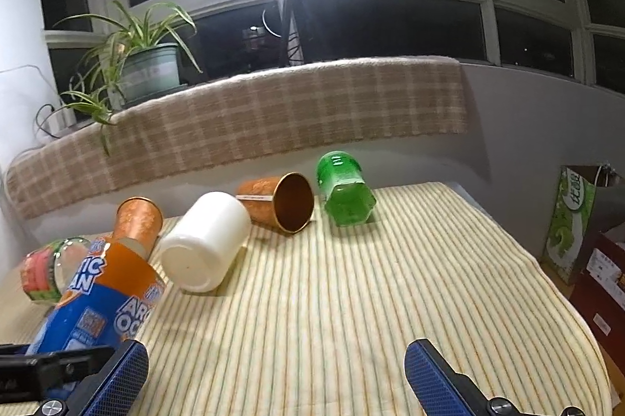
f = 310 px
### Need the white cup at pixel (197, 252)'s length. I need it in centimeters.
11.1cm

### From this vantage point, how far off is the white cup at pixel (197, 252) in centimeters?
27.1cm

### What distance separates the white cup at pixel (197, 252) from the copper cup at pixel (283, 203) in centimeters?
15.1cm

